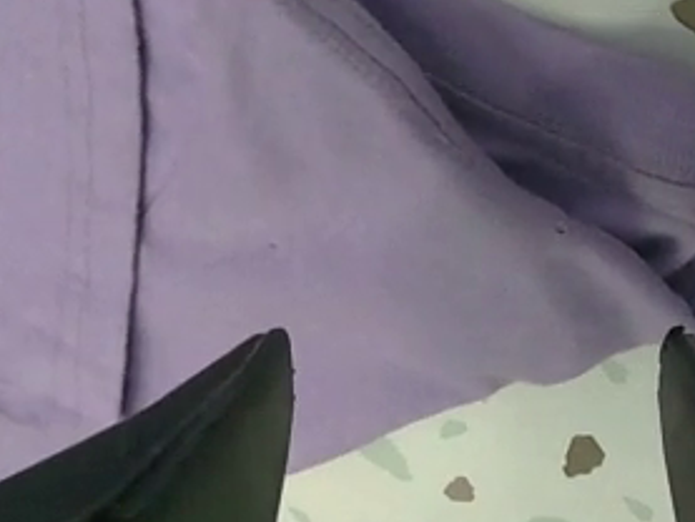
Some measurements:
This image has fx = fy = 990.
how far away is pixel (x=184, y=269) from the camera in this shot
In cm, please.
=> Depth: 23.5 centimeters.
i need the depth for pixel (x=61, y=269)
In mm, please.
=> Roughly 252 millimeters from the viewpoint.
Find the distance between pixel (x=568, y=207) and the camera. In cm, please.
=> 17.4 centimeters or so.
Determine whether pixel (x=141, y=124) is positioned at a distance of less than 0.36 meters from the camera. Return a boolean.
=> true
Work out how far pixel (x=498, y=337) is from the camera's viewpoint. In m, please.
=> Depth: 0.192 meters.
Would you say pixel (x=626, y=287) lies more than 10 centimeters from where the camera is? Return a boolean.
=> true
